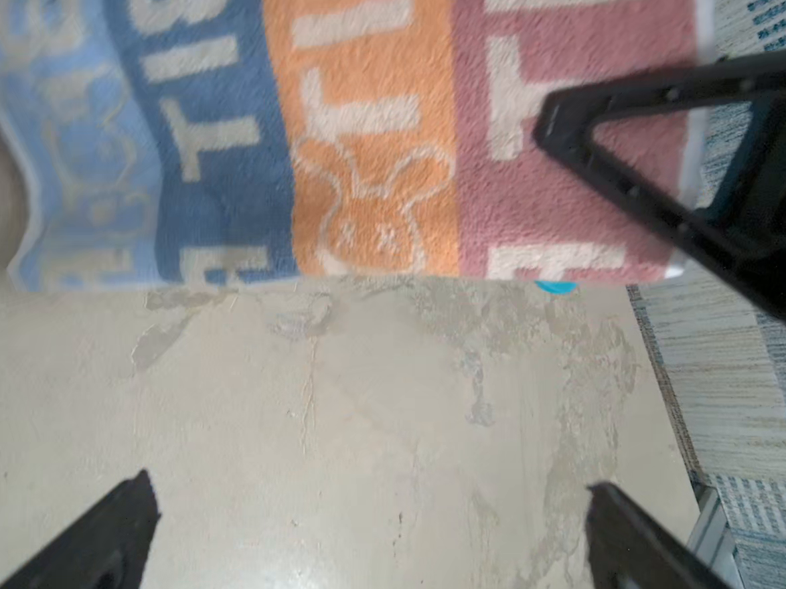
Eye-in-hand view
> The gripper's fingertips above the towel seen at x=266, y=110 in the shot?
No.
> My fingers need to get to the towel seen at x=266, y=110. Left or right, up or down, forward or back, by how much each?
36 millimeters to the left, 56 millimeters up and 112 millimeters forward to reach the towel seen at x=266, y=110.
